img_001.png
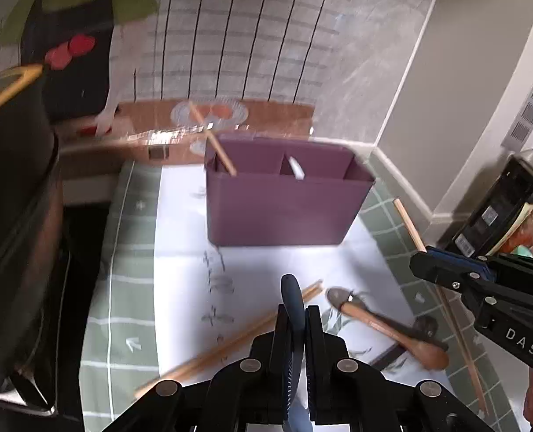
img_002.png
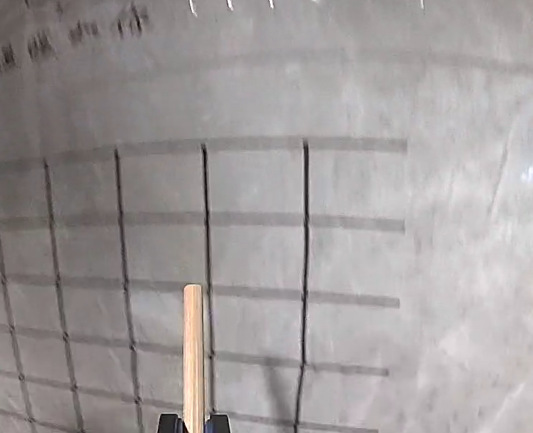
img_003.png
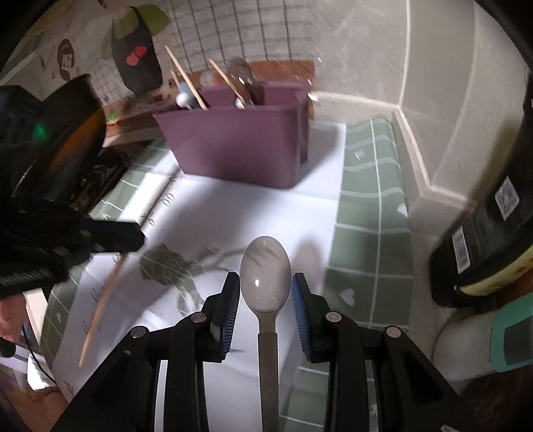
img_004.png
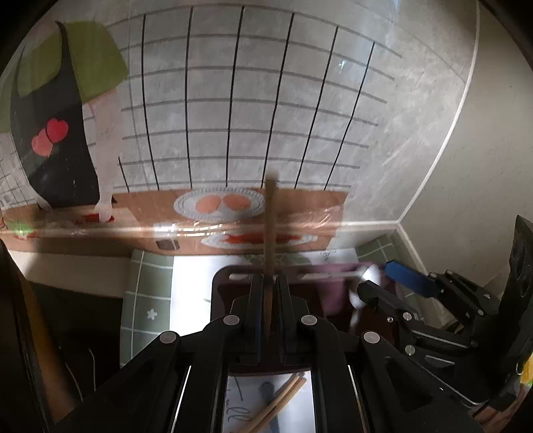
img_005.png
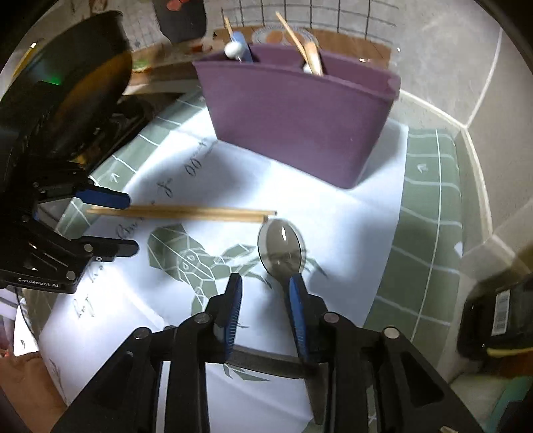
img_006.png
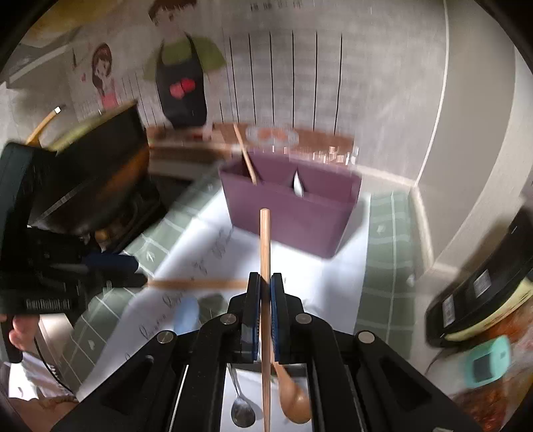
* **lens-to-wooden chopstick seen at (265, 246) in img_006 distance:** 12.3 cm
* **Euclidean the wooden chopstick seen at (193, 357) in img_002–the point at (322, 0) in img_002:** 14.3 cm
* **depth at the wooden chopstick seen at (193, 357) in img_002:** 12.4 cm
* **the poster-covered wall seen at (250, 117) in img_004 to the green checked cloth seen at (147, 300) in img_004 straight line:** 24.9 cm
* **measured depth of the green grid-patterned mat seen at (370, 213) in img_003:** 20.2 cm
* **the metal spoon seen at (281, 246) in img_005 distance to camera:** 16.8 cm
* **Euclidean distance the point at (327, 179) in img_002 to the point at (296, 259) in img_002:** 3.4 cm
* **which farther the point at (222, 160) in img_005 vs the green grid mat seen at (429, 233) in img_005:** the point at (222, 160) in img_005
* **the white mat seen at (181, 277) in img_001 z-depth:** 28.3 cm
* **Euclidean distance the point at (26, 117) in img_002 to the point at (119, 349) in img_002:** 12.7 cm
